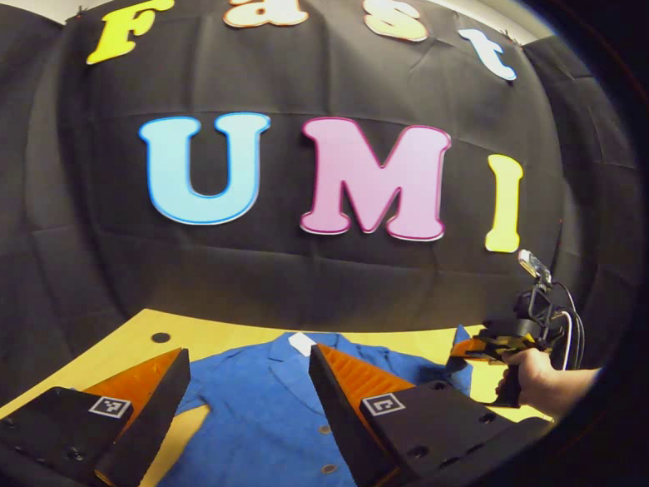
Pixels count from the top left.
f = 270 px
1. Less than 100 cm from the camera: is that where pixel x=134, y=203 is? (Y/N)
Y
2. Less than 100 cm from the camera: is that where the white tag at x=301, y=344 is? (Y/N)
Y
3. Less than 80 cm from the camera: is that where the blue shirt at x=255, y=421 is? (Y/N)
Y
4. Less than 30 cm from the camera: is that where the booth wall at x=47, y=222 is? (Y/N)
N
